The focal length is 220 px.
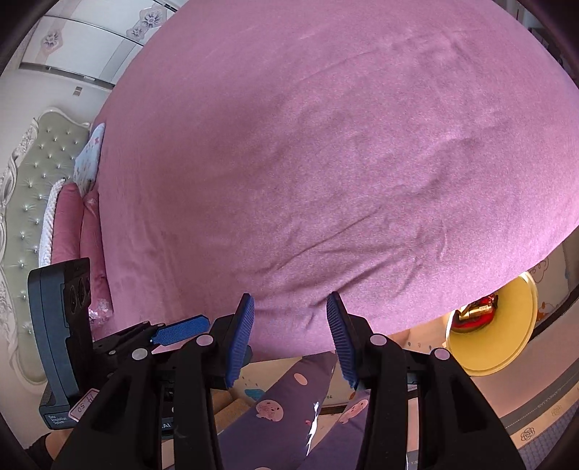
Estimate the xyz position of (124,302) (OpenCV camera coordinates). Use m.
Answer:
(-0.567, 0.206, 0.598)

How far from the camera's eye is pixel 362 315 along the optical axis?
23.7 centimetres

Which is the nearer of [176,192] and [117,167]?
[176,192]

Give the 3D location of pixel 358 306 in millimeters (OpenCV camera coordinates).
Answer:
(79, 72, 236)

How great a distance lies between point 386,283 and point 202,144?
0.40 meters

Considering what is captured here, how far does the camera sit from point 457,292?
7.63 inches

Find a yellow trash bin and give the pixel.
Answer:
[507, 325]

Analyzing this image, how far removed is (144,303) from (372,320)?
570mm

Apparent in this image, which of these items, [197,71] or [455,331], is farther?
[455,331]

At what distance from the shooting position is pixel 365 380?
0.06 meters

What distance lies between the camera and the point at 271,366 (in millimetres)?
875

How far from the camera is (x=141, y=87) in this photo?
0.63m

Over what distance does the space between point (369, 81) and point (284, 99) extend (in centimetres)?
13.4

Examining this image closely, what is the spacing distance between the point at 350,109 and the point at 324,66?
0.10 m

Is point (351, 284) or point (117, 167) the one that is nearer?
point (351, 284)

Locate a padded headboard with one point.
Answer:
(29,188)

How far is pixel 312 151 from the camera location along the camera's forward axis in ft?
0.90

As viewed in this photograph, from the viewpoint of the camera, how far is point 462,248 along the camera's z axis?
182 millimetres

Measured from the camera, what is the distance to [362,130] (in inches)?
9.45
